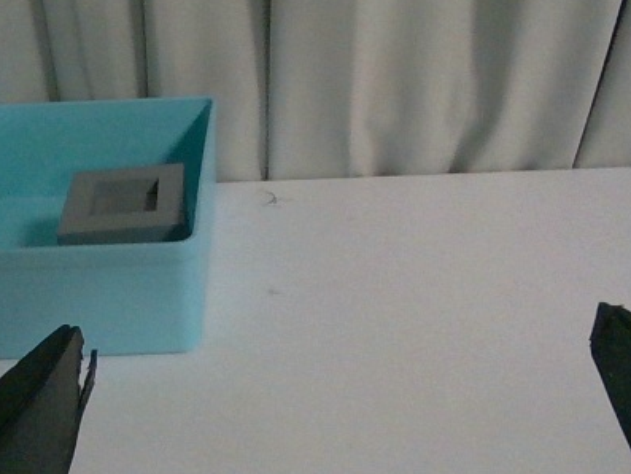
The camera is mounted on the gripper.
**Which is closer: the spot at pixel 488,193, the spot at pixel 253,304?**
spot at pixel 253,304

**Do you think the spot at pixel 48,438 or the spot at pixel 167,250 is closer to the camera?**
spot at pixel 48,438

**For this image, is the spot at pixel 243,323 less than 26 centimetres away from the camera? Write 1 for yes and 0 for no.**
0

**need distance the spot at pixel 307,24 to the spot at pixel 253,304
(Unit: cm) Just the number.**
24.7

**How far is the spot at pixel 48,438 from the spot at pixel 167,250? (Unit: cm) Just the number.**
31.5

